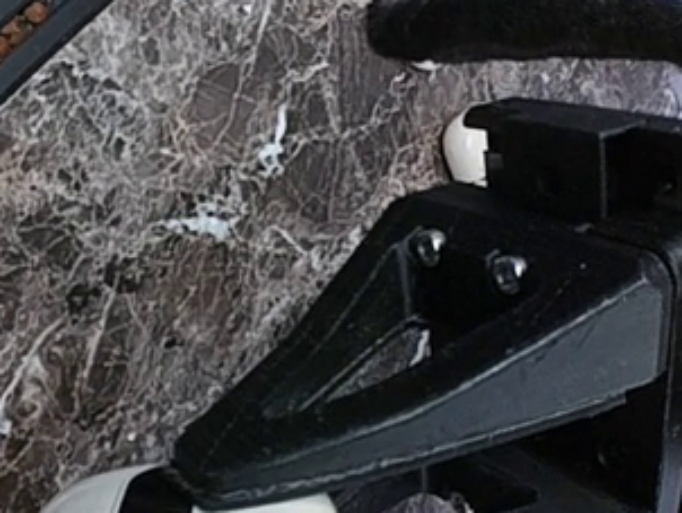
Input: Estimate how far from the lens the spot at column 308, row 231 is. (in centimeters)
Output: 30.9 centimeters
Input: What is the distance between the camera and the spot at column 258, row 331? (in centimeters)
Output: 28.7 centimeters
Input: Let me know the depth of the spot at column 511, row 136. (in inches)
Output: 5.9 inches
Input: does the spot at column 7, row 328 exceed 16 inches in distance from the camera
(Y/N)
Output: N
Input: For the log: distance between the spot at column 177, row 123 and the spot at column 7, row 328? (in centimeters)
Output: 9.6 centimeters
